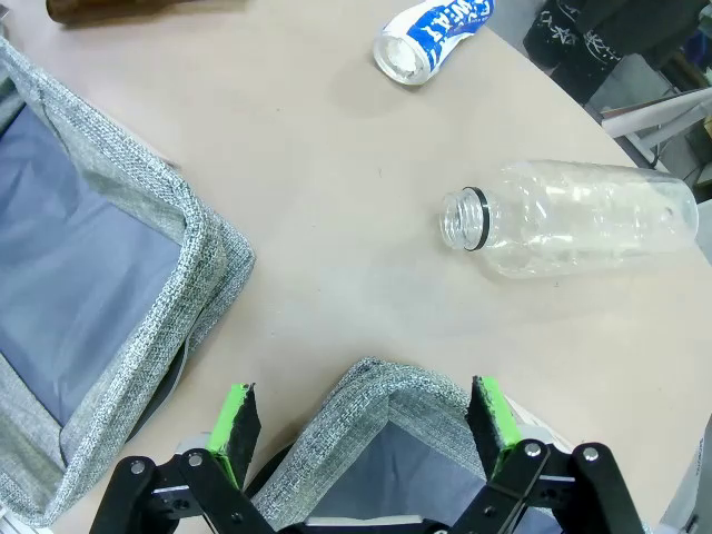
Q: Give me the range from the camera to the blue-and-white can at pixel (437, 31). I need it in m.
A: 0.264
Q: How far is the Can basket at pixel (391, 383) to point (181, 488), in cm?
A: 11.3
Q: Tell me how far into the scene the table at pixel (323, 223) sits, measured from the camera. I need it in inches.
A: 10.9
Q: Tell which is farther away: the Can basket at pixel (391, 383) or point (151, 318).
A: Can basket at pixel (391, 383)
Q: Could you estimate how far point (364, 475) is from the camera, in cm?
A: 24.7
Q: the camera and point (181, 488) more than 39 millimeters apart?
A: Yes.
